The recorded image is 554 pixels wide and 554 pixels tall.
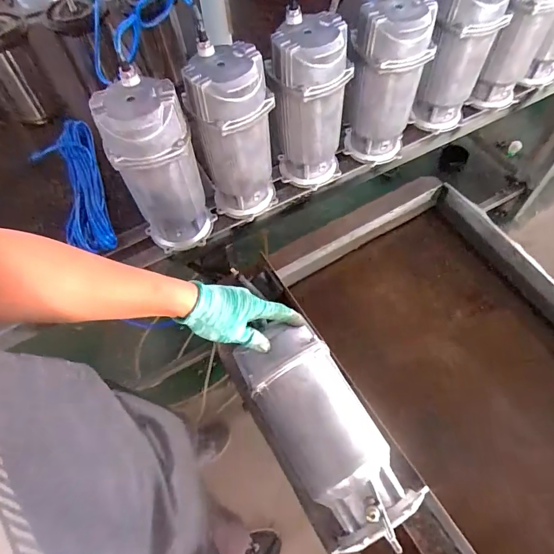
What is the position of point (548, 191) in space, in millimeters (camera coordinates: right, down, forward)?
(1241, -392, 1851)

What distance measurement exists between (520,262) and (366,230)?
29.6 cm

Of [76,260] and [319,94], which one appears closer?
[76,260]

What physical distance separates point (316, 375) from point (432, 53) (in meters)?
0.601

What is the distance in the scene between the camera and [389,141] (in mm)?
866

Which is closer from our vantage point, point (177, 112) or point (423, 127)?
point (177, 112)

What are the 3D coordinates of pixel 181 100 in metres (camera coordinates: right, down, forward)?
(-0.147, -0.273, 0.625)

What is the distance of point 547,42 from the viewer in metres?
0.900

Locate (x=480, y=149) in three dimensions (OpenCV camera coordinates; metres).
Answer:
(1.076, -0.673, 2.142)

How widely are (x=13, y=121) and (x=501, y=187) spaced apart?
174.6 cm

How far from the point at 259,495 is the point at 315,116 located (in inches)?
47.80

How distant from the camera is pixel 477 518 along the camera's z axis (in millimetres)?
765

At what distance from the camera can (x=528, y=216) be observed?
186.1 centimetres

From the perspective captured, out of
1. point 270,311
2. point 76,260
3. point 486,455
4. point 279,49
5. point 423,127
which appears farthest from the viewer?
point 423,127

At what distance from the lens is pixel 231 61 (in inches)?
24.87

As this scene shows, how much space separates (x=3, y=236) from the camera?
41.5 centimetres

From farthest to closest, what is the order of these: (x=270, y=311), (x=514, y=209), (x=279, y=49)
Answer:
(x=514, y=209)
(x=279, y=49)
(x=270, y=311)

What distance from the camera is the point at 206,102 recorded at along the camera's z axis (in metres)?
0.625

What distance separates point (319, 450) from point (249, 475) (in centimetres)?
99.8

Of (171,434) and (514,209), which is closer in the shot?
(171,434)

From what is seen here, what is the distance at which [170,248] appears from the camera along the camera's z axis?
0.813 metres

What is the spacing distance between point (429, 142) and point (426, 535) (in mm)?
800

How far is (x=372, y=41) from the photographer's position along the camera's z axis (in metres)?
0.686
